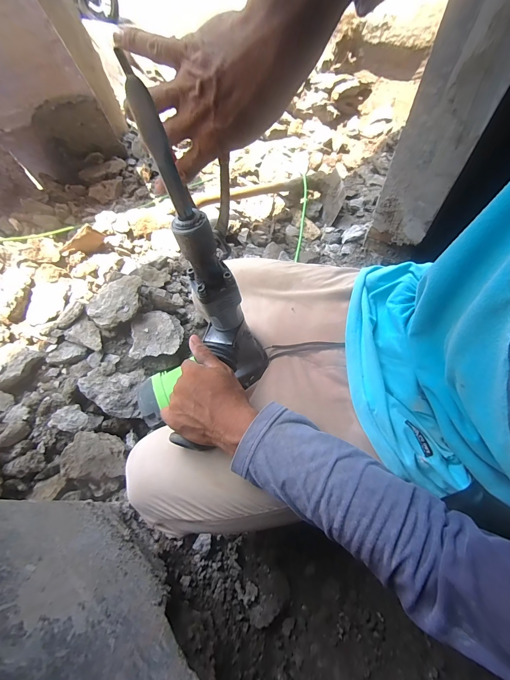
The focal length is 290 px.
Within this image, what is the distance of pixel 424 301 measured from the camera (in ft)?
1.04

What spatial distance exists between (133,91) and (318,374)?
1.246 feet

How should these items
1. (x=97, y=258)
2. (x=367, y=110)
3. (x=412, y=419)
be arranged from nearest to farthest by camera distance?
(x=412, y=419), (x=97, y=258), (x=367, y=110)

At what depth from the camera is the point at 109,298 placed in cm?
64.4

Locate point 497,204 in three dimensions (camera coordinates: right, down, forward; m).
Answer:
(0.192, -0.107, 0.227)

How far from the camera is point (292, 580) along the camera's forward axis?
0.55 metres

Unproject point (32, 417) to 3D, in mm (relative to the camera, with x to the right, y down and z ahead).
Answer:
(-439, 153, 567)

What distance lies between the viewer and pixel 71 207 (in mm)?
1126

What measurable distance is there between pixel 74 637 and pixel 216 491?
17.0 centimetres

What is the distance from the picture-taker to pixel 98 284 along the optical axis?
0.70 metres

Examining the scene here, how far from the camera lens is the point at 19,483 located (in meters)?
0.54

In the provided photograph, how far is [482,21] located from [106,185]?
1238 millimetres

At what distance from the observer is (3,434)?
531 mm

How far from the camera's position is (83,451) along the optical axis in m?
0.55

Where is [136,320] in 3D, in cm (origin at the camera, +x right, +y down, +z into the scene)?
(-27.1, -4.6, 65.8)

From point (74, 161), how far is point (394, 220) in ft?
4.46

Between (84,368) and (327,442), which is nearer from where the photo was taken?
(327,442)

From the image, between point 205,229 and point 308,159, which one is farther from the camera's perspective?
point 308,159

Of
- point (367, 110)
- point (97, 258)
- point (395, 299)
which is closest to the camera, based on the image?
point (395, 299)

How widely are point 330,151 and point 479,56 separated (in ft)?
2.81

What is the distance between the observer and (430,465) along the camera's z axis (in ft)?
1.16

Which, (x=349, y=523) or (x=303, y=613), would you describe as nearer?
(x=349, y=523)

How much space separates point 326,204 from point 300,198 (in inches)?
3.87
